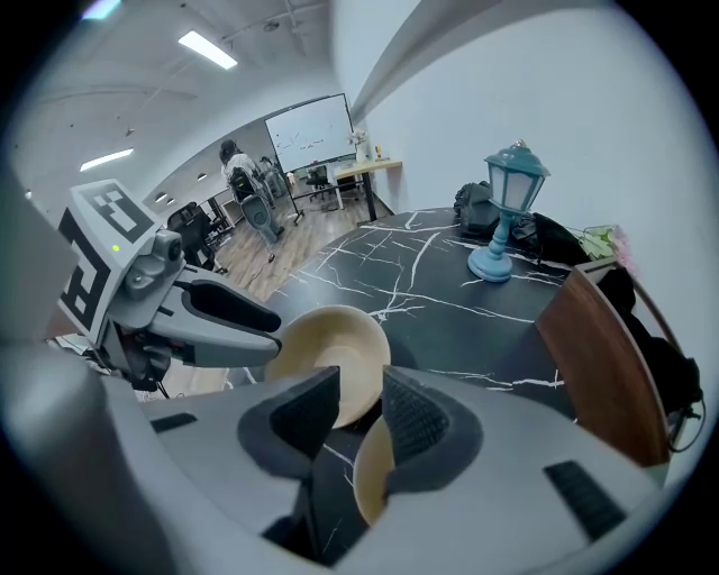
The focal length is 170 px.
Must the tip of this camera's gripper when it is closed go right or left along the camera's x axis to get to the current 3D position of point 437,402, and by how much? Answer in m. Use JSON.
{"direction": "right", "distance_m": 0.041}

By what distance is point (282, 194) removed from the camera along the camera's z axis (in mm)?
3644

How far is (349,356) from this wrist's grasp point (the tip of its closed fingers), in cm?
7.7

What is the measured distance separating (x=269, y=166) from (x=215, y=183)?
1405 millimetres

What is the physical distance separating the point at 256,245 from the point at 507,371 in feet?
9.550

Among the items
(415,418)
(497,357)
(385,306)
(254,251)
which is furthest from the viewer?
(254,251)

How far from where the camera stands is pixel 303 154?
2.005 metres

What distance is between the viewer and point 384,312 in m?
0.224

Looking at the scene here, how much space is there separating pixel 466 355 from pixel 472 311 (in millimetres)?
63

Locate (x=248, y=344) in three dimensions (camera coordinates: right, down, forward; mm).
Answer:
(-82, 44, 108)

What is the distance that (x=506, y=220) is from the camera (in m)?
0.177

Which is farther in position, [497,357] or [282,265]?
[282,265]

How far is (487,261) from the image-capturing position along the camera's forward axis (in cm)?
22.3

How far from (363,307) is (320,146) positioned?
2.660 m

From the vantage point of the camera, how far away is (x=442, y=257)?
11.00 inches

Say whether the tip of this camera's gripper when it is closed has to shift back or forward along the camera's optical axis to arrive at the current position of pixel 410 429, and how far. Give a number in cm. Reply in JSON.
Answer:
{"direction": "back", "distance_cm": 3.3}

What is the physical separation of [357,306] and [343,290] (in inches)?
1.72

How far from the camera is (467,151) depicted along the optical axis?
0.538 m

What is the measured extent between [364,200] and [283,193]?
227.7cm

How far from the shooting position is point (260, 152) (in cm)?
284.3

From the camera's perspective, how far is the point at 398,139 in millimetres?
1130

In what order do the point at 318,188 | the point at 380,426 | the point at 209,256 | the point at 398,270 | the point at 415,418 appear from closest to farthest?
the point at 415,418, the point at 380,426, the point at 398,270, the point at 209,256, the point at 318,188

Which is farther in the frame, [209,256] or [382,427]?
[209,256]

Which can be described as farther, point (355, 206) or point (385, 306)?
point (355, 206)

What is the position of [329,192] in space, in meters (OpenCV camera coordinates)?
(-0.656, -2.034, 3.441)

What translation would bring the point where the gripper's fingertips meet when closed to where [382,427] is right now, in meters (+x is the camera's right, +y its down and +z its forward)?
(0.024, 0.051, -0.006)

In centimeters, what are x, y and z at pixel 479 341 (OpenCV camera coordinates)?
(13.9, 6.7, 16.6)
